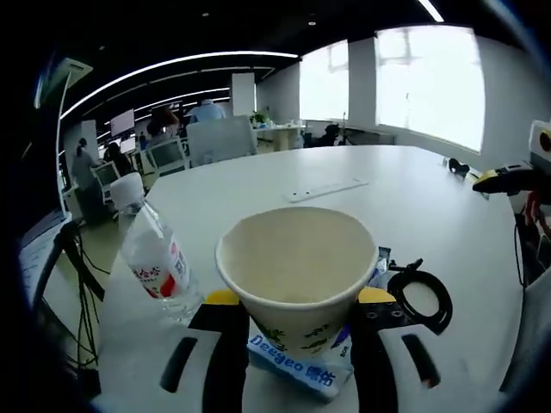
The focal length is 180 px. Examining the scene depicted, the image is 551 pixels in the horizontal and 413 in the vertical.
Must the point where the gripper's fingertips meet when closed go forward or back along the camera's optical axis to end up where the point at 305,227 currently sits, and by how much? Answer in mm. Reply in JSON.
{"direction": "back", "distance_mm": 19}

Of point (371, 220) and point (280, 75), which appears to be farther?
point (280, 75)

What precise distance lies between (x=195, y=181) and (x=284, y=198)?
37.9cm

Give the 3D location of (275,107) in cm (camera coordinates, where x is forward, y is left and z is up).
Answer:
(506.7, 52.9, 329.5)

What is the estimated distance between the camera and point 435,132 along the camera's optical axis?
65.63 inches

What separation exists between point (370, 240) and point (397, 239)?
0.277 m

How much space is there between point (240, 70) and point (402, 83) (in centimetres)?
466.2

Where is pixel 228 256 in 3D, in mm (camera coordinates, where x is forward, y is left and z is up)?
(81, 30, -22)

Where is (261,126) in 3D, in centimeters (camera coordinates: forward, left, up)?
(319.1, 58.4, 161.9)

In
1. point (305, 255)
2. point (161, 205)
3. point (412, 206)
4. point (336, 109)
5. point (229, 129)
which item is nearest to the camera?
point (305, 255)

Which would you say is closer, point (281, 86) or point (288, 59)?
point (288, 59)

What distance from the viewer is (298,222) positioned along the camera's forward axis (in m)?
0.105

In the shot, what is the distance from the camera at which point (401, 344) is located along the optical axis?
44mm

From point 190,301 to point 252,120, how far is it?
11.903ft

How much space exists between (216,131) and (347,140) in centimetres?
237.7

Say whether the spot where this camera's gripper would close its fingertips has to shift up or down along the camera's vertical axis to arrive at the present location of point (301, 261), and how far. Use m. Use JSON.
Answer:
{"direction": "up", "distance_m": 0.019}

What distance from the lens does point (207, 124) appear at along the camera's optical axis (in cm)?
98.1

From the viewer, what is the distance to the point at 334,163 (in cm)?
74.7

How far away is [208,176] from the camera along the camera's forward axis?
64.8cm

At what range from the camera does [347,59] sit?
7.950ft

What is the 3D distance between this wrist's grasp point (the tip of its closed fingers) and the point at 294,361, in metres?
0.092

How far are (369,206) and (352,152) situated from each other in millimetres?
654

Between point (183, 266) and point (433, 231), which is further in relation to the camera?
point (433, 231)

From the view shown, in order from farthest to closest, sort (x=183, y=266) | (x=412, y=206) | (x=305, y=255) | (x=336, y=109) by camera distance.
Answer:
(x=336, y=109), (x=412, y=206), (x=183, y=266), (x=305, y=255)

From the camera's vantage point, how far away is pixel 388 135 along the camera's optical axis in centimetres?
214.9

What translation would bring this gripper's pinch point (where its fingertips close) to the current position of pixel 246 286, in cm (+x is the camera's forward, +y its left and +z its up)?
(-3.0, 2.3, 0.8)

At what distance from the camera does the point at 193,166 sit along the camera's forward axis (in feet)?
3.233
